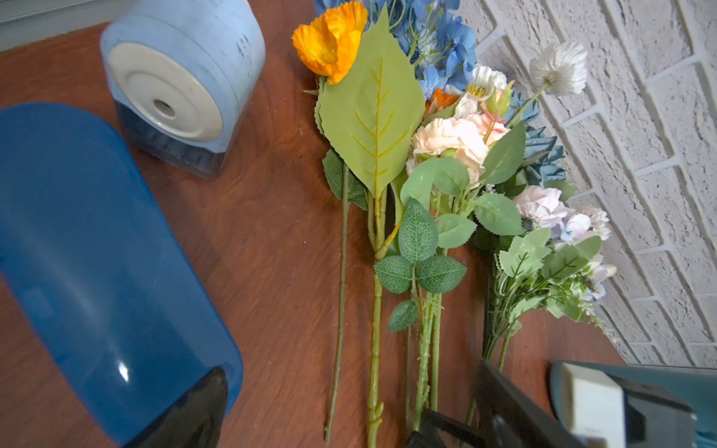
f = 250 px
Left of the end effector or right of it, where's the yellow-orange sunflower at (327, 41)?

Left

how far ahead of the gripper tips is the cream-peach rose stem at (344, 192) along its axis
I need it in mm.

148 millimeters

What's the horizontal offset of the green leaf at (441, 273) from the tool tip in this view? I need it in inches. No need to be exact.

3 inches right

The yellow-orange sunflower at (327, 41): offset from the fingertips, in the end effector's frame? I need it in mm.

15 millimeters left / 122 millimeters up / 157 millimeters forward

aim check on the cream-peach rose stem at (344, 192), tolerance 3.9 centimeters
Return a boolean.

True

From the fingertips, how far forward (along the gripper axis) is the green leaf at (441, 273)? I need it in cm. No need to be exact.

12 centimeters

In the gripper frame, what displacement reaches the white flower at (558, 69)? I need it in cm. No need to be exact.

25 centimeters right / 12 centimeters up / 28 centimeters forward

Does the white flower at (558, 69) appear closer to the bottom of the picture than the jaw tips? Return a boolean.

False

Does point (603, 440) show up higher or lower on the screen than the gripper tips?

Lower

